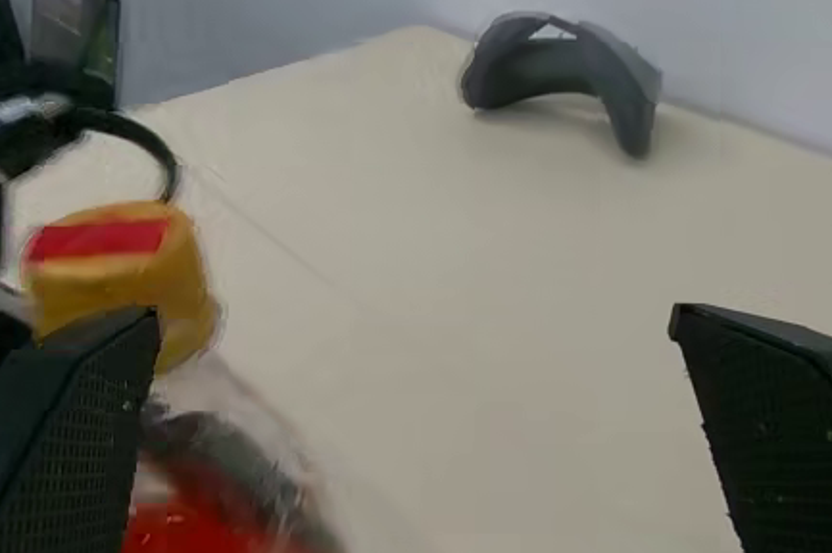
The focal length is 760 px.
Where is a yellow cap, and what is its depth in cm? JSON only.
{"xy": [118, 256], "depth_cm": 11.7}
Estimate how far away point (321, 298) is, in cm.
45.3
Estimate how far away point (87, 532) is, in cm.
7.4
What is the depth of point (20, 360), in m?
0.078
